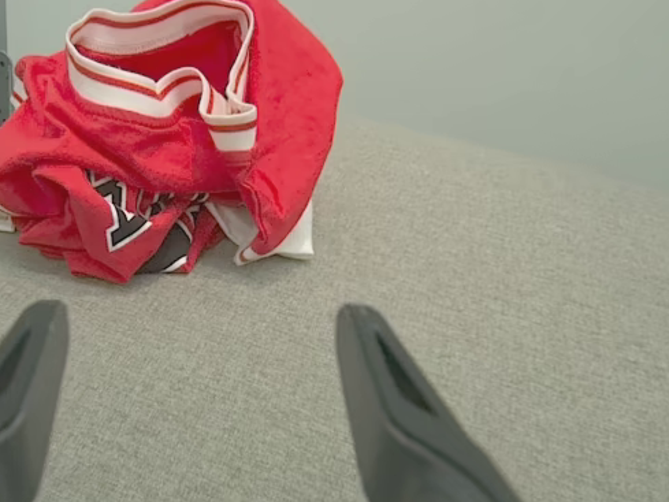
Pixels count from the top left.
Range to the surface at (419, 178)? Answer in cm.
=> 47.8 centimeters
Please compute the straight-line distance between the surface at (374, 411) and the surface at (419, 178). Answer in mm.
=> 397 millimeters
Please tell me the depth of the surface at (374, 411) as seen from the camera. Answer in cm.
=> 9.0 centimeters
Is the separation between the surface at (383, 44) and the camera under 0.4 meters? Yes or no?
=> No
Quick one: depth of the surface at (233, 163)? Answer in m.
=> 0.303 meters
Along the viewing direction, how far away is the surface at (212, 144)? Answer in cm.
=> 31.2 centimeters
